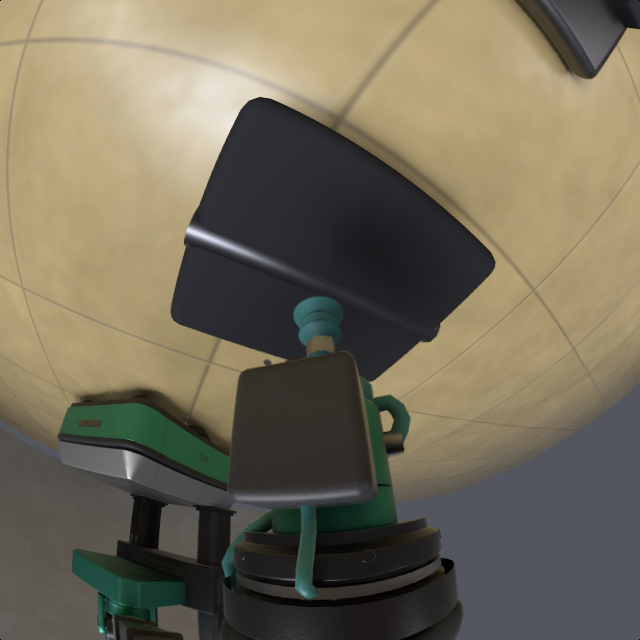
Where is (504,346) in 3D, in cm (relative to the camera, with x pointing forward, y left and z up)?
(58.1, -46.9, -6.7)

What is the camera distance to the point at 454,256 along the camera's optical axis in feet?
0.685

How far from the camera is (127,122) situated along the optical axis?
20.9 cm

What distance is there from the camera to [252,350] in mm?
520

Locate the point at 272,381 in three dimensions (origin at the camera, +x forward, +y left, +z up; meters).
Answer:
(0.065, 0.012, -0.015)

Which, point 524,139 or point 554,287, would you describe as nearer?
point 524,139

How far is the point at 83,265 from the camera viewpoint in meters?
0.340

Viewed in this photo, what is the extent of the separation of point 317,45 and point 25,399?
1.723 metres

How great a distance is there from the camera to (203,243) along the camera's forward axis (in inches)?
7.23

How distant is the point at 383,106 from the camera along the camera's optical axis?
0.773ft

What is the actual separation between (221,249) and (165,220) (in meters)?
0.206

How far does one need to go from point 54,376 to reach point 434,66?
1.182 meters

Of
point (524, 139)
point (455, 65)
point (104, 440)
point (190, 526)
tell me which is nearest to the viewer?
point (455, 65)

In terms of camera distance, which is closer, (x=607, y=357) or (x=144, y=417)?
(x=144, y=417)

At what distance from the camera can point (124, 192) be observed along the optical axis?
274 millimetres

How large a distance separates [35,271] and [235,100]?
0.508 m

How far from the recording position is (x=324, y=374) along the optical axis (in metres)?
0.063

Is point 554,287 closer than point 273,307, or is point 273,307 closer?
point 273,307

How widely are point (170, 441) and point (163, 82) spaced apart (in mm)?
755

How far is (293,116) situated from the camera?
13.4 cm

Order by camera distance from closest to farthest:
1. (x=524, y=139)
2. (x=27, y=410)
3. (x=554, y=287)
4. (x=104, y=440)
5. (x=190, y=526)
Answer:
(x=524, y=139)
(x=554, y=287)
(x=104, y=440)
(x=27, y=410)
(x=190, y=526)

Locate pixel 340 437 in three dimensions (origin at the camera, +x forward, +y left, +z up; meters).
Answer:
(0.052, -0.004, -0.024)

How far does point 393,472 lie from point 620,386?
2.320 m
